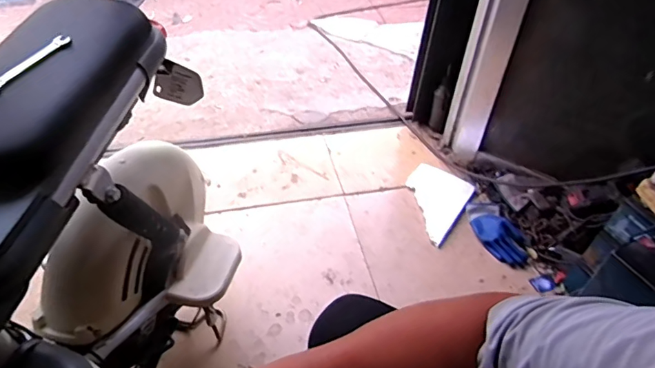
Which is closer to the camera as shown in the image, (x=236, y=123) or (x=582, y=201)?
(x=582, y=201)

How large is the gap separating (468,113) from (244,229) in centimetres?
70.0

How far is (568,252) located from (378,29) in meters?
1.509

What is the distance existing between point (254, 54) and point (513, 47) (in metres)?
1.194

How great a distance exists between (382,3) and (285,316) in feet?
6.716

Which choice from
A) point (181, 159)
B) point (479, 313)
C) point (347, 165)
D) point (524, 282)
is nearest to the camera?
point (479, 313)

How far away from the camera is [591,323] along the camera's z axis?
1.005 ft

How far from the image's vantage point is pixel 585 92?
1.129 m

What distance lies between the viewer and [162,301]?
0.757 m

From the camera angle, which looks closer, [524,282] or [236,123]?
[524,282]

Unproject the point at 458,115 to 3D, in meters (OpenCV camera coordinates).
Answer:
(0.382, -0.199, 1.373)

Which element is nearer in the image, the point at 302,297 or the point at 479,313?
the point at 479,313

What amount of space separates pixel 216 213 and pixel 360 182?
1.362ft

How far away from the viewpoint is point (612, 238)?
0.987m

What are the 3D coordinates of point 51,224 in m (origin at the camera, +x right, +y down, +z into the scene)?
(-0.303, 0.044, 0.502)

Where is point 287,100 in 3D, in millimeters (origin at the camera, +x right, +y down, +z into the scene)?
(-144, -300, 1694)

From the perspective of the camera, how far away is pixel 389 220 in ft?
4.101

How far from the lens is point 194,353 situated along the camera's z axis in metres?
0.961

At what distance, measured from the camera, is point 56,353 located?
554 millimetres

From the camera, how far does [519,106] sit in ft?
3.989

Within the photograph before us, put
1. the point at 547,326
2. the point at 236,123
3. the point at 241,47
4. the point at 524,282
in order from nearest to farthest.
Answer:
the point at 547,326
the point at 524,282
the point at 236,123
the point at 241,47

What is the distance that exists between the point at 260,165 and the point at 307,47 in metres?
0.919

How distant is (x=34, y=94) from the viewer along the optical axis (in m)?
0.503
